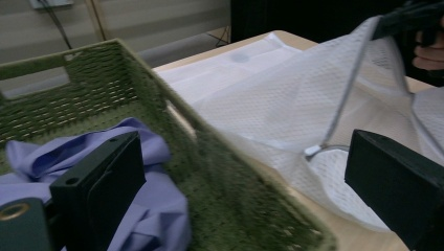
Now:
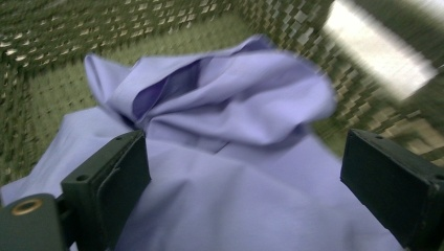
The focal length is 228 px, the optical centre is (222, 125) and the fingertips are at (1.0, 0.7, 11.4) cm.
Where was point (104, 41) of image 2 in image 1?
[35, 129]
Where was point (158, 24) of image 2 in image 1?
[79, 113]
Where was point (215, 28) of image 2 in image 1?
[123, 111]
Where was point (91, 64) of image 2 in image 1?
[11, 146]
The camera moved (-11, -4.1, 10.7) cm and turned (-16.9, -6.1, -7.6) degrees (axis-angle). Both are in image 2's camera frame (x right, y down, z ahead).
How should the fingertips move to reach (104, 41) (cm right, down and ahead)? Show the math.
Match in image 1: (35, 129)
Lens distortion: small
Without the rotation = (35, 129) rotated by (16.9, 6.1, 7.6) degrees = (69, 39)
Disparity in x = 69 - 104 = -35 px
Pixels from centre = 69 - 222 = -153 px
Depth = (focal length · move right - pixels from centre · move ahead) / disparity = (228 · (-11) - (-153) · 10.7) / (-35) = (-2508 - (-1637.1)) / (-35) = -870.9 / (-35) = 24.9 cm
Right of the camera ≈ -13.0 cm
Down from the camera ≈ -9.3 cm
Offset = (right, down, depth) - fingertips = (-13.0, -9.3, 24.9) - (1.0, 0.7, 11.4) = (-14.0, -10.0, 13.5) cm
Between the fingers? no
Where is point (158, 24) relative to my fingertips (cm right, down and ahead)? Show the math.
Match in image 1: (79, 113)
Lens distortion: small
Without the rotation = (79, 113) rotated by (16.9, 6.1, 7.6) degrees = (109, 27)
Disparity in x = 109 - 158 = -49 px
Pixels from centre = 109 - 222 = -113 px
Depth = (focal length · move right - pixels from centre · move ahead) / disparity = (228 · (-11) - (-113) · 10.7) / (-49) = (-2508 - (-1209.1)) / (-49) = -1298.9 / (-49) = 26.5 cm
Right of the camera ≈ -7.4 cm
Down from the camera ≈ -11.9 cm
Offset = (right, down, depth) - fingertips = (-7.4, -11.9, 26.5) - (1.0, 0.7, 11.4) = (-8.4, -12.6, 15.1) cm
Between the fingers? no
